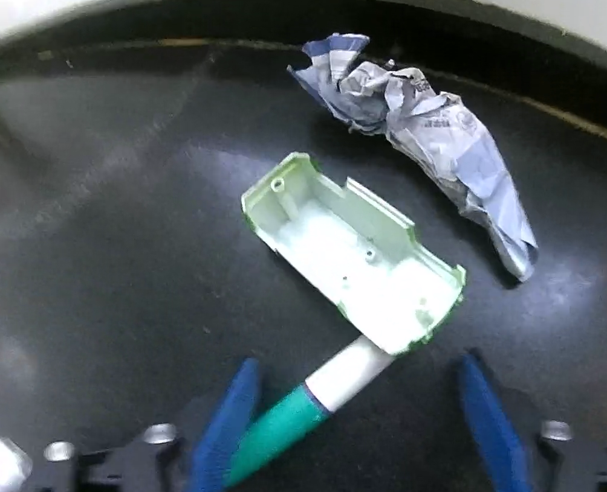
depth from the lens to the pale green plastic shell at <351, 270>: 0.126 metres.
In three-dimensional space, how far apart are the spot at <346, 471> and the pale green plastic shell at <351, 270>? 0.073 metres.
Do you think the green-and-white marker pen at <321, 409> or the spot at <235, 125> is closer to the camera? The green-and-white marker pen at <321, 409>.
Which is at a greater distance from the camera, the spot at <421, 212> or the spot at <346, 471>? The spot at <421, 212>.
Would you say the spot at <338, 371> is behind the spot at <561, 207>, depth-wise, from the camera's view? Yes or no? No.
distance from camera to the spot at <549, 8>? 0.118 metres.
